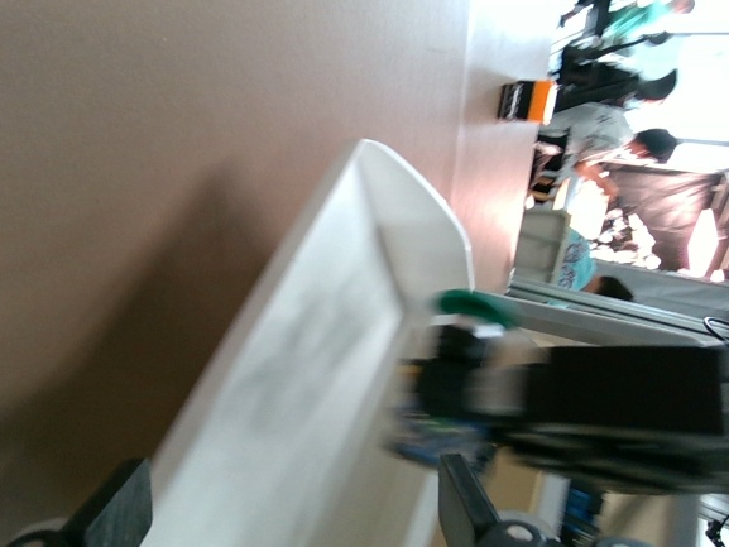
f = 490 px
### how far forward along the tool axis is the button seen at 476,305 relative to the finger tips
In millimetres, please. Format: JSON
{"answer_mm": 153}

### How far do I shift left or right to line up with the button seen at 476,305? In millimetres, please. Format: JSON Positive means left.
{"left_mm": -105}

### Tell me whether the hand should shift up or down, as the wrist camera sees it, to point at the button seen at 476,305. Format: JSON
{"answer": "up"}

